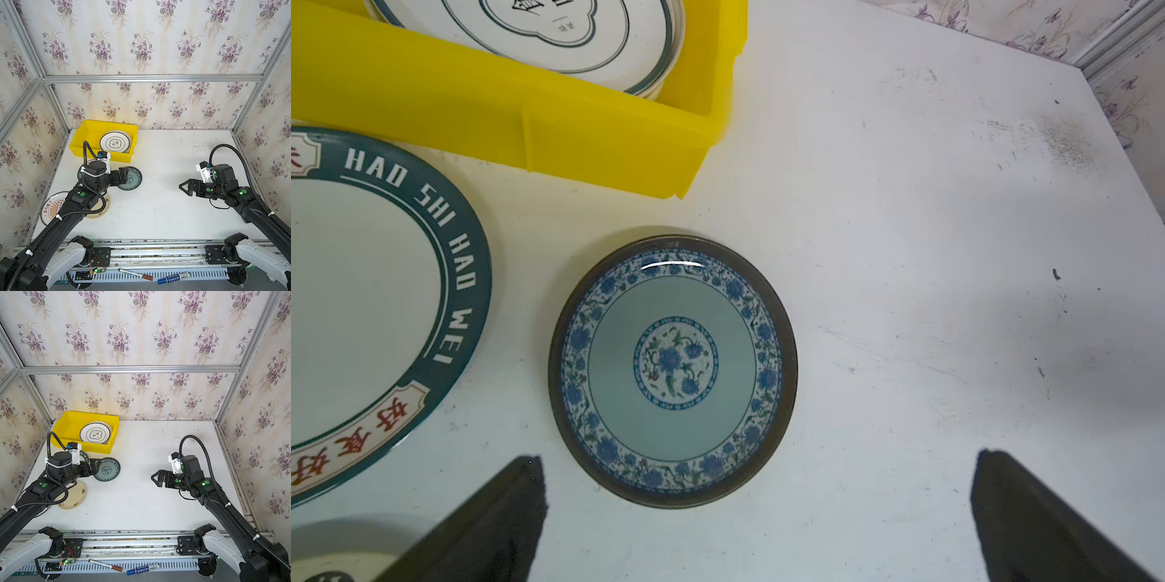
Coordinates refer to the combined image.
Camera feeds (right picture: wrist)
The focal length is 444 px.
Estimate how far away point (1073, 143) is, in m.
0.61
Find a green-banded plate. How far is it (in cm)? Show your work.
Pixel: (295, 329)
Opposite edges: (315, 128), (315, 497)
Apparent span = 497 − 128 = 369 px
Real span ≈ 17.7 cm
Depth = focal length × real span ÷ apparent span = 444 × 17.7 ÷ 369 = 21.3 cm
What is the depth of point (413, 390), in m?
0.22
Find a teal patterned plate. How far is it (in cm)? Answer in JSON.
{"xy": [673, 371], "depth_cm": 27.7}
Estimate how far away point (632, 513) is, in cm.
24.1
